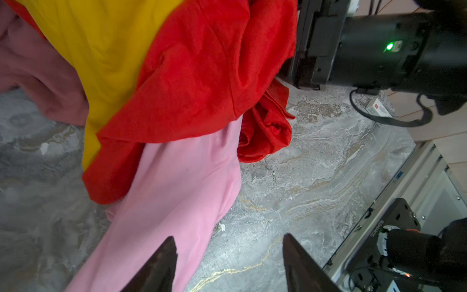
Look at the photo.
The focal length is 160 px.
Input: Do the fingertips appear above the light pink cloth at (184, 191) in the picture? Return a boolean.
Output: false
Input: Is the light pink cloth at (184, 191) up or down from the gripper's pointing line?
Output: down
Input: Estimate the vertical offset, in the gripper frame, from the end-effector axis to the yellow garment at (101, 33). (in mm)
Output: up by 108mm
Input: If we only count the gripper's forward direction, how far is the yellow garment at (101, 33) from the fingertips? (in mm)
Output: 105mm
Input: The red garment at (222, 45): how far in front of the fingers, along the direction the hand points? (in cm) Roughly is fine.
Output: 8cm
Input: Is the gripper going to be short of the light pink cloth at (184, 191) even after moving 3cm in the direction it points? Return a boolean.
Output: true
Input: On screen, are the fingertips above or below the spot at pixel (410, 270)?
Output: above
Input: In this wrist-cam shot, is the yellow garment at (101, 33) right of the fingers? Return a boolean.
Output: false
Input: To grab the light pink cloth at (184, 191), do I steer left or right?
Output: left
